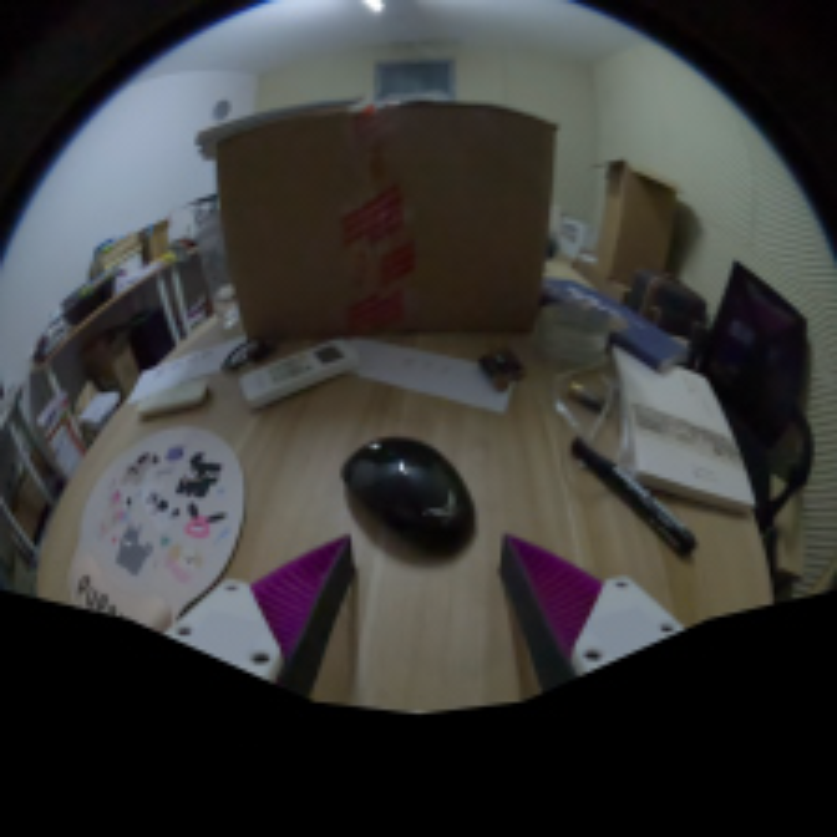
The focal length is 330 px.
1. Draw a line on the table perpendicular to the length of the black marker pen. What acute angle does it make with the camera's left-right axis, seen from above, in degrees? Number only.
37
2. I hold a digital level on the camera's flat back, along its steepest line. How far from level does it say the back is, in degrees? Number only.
49
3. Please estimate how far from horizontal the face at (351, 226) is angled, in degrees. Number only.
89
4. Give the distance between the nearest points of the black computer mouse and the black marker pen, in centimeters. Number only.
11
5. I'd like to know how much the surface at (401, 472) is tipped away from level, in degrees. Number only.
7
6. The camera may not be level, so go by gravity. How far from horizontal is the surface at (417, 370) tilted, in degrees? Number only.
1
